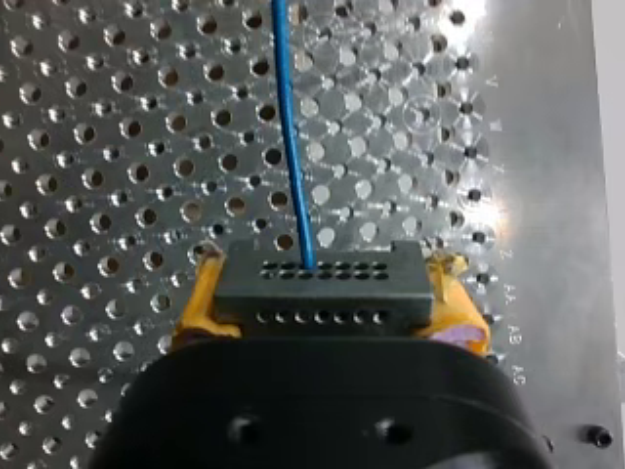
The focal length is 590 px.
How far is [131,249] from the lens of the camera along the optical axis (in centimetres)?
27.9

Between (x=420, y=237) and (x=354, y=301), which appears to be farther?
(x=420, y=237)

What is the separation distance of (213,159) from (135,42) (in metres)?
0.061

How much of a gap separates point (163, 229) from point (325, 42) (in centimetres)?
11.5

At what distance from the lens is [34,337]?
27.9cm

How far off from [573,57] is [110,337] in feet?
0.854

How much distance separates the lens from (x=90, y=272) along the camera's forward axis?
27.7 centimetres

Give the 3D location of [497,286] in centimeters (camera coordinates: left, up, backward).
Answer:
(-9.2, -2.6, -29.1)

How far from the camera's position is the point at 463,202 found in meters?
0.287

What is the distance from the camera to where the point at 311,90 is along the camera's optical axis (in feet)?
0.910

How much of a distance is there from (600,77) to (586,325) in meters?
0.125

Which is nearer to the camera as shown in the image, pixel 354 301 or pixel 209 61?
pixel 354 301

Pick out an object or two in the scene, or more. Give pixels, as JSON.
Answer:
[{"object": "blue cable", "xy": [288, 126]}, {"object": "black connector", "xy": [319, 288]}]

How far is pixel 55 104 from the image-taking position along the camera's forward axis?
0.880 feet

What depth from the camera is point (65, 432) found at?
0.288m

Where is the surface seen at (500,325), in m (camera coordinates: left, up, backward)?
(-0.095, -0.046, -0.293)

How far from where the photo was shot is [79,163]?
10.64 inches
